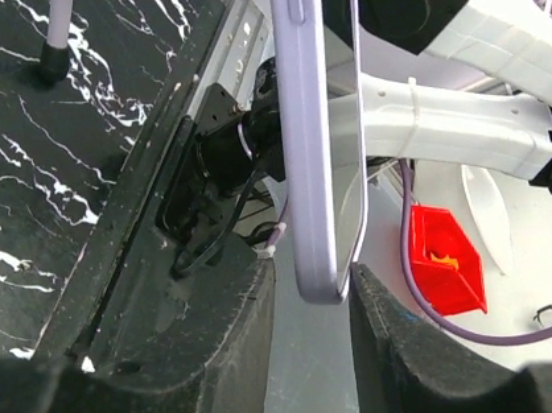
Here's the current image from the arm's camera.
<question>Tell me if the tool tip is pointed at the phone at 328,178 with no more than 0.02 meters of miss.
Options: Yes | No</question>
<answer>No</answer>
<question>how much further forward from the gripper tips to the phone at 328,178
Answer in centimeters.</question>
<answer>0.6 centimeters</answer>
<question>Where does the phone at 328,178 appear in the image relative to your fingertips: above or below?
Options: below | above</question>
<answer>above</answer>
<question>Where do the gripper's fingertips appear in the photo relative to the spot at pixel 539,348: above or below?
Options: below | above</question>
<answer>above</answer>
